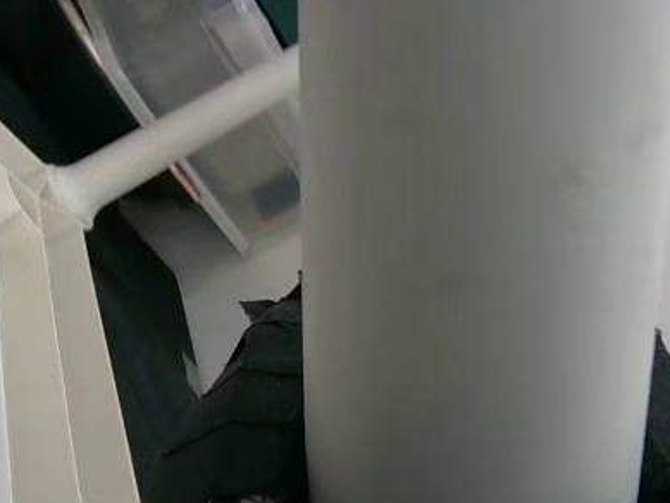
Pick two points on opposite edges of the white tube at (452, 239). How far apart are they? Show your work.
True span ≈ 3.1 cm
Opposite edges: (303, 239), (662, 239)
Span in pixels = 662 − 303 = 359 px
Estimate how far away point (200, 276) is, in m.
0.81
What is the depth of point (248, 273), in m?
0.79
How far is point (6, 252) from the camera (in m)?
0.43
